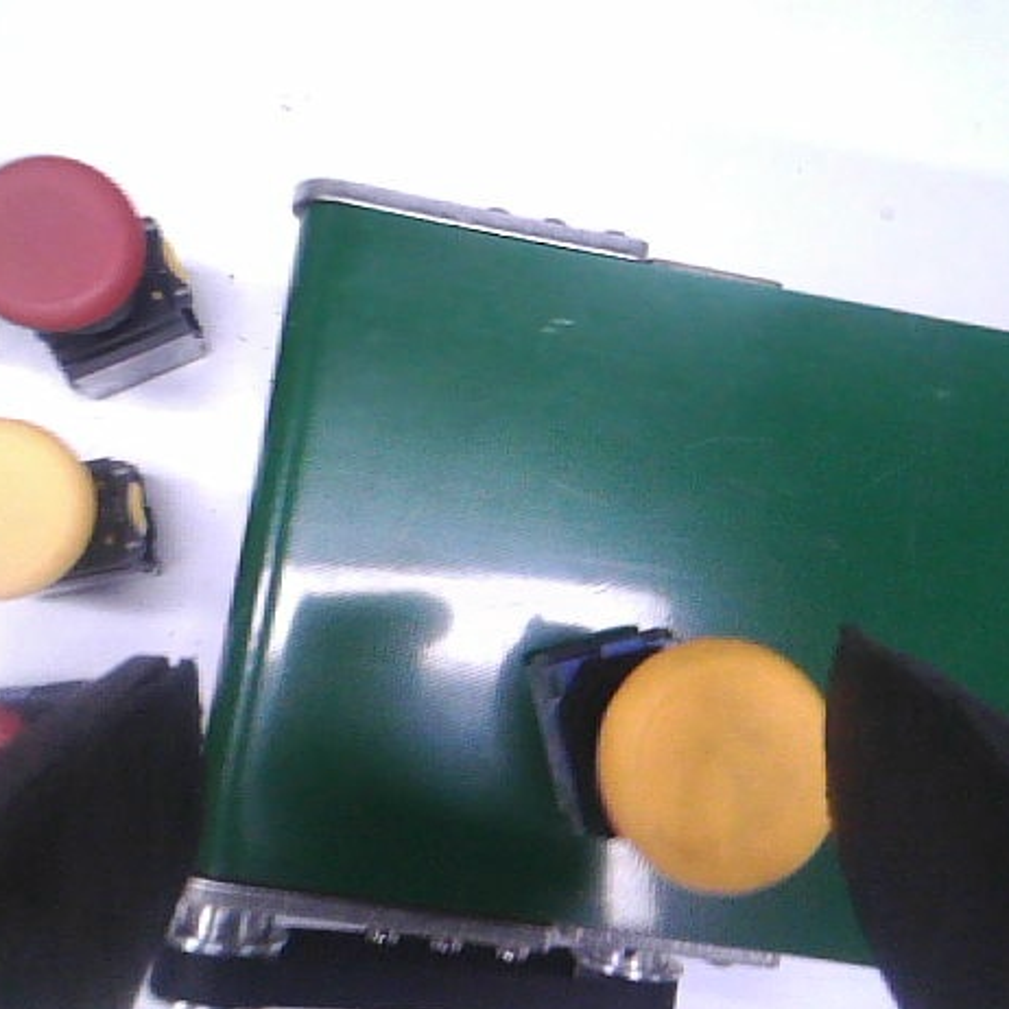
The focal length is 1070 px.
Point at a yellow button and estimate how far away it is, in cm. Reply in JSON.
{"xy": [710, 754], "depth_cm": 18.1}
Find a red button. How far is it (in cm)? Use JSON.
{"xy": [49, 234], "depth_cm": 22.7}
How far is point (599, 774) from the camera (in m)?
0.192
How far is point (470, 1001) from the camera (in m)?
0.237
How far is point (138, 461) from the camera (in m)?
0.296
